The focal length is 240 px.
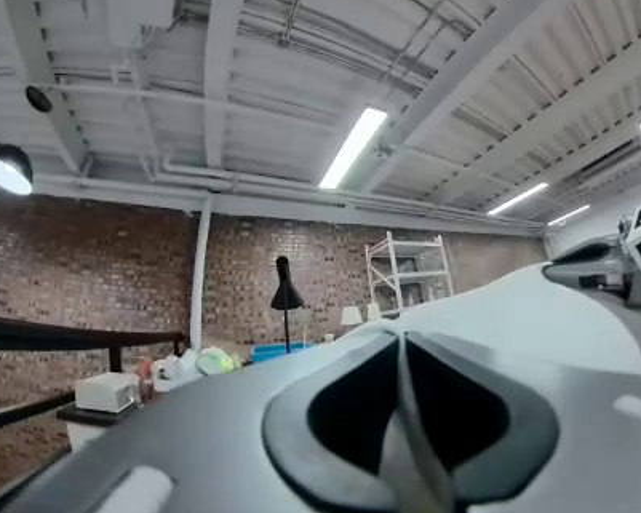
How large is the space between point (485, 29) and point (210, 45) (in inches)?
82.16

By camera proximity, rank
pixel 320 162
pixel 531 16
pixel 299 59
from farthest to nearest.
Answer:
pixel 320 162 > pixel 299 59 > pixel 531 16

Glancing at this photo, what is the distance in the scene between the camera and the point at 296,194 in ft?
10.196

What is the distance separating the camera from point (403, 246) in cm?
310.3

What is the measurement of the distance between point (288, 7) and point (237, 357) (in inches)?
82.59

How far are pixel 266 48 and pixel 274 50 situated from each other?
0.067m

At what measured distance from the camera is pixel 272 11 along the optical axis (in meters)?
1.270

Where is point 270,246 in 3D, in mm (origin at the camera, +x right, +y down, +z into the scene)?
(-619, -114, 3128)

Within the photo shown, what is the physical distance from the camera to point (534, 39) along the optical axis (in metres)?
1.026

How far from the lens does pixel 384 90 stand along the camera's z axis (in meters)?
1.898

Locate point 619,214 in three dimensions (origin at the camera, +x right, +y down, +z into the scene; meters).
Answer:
(5.641, -0.539, 2.348)

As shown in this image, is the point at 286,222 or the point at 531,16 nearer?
the point at 531,16

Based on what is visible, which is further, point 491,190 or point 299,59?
point 491,190

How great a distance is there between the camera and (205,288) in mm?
2773

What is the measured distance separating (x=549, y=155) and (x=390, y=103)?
3062 millimetres

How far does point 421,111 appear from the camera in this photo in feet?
6.137

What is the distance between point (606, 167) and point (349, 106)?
195.54 inches

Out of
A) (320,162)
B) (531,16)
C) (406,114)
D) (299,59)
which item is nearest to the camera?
(531,16)

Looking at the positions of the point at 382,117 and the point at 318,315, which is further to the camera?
the point at 318,315

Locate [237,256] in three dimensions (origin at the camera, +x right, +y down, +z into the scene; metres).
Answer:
(-0.987, 0.013, 2.972)

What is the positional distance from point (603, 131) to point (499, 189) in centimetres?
217.7

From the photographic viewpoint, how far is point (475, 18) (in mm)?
1058

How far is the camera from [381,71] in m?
1.704
